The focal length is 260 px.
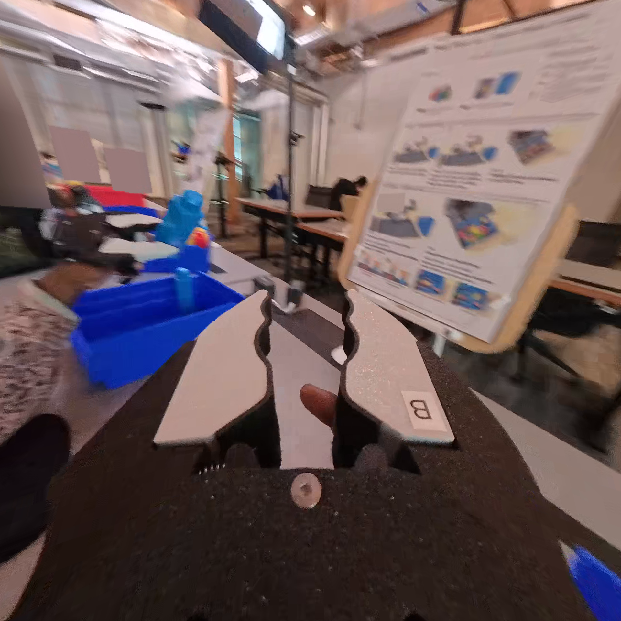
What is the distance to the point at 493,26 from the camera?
39.8 centimetres

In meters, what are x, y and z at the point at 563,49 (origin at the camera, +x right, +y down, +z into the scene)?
(0.328, -0.340, 0.338)

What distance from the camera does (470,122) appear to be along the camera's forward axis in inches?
15.93

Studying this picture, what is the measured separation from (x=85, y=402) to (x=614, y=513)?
77.5 centimetres

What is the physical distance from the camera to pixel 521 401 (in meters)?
1.55

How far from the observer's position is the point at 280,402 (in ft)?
1.51

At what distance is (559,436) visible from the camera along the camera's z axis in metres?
1.35

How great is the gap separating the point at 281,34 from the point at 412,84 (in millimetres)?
4906

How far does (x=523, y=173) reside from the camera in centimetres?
35.6

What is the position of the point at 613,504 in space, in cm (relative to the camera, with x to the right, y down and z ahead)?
(41.6, 26.6, 35.8)

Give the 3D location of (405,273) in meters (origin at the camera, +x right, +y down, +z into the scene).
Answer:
(0.172, -0.068, 0.471)

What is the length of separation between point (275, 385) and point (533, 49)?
2.100 feet

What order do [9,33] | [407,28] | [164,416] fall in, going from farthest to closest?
[9,33] > [407,28] > [164,416]

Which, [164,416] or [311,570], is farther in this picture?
[164,416]

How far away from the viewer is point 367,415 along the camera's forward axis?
0.223 feet

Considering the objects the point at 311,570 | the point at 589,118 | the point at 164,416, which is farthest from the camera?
the point at 589,118

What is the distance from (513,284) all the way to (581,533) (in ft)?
1.04

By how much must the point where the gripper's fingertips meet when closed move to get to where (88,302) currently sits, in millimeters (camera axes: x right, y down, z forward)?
(-459, -8, 396)

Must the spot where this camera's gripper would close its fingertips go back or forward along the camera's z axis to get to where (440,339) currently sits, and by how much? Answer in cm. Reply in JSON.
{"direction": "forward", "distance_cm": 32.9}

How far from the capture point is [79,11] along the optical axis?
13.810 ft

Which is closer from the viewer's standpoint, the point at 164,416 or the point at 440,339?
the point at 164,416

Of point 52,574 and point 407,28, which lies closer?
point 52,574

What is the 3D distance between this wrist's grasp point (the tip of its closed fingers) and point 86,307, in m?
0.61

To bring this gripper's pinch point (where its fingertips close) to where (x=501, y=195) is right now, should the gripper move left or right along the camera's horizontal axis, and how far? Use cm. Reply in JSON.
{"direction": "right", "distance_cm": 27.5}

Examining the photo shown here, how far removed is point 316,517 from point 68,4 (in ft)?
17.81

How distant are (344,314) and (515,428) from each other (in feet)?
1.73

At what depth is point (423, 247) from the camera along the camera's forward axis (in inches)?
17.60
